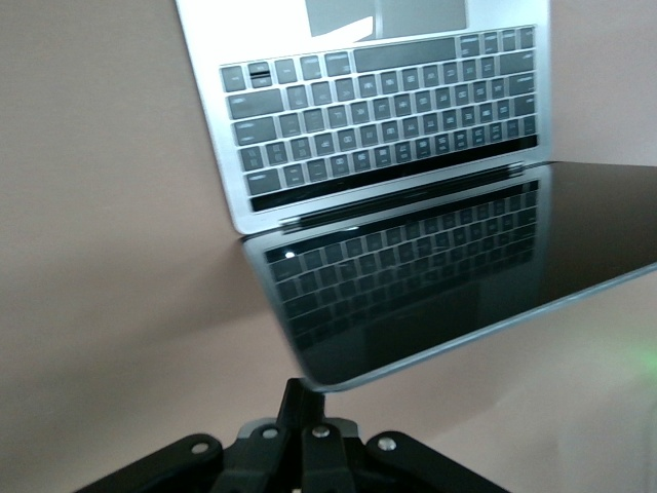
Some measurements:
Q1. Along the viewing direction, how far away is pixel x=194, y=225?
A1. ~29.7 cm

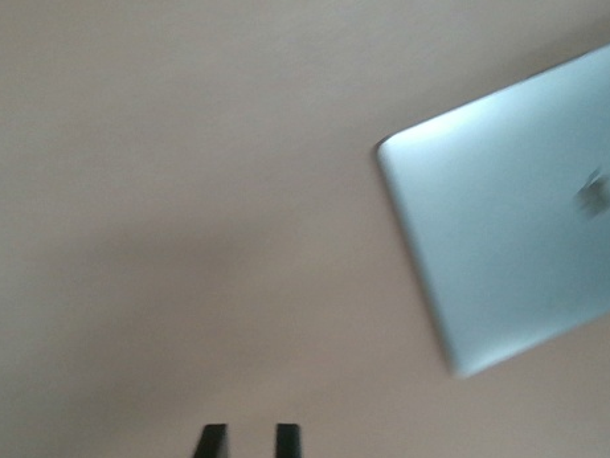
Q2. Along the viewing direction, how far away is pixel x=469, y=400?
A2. ~44.9 cm

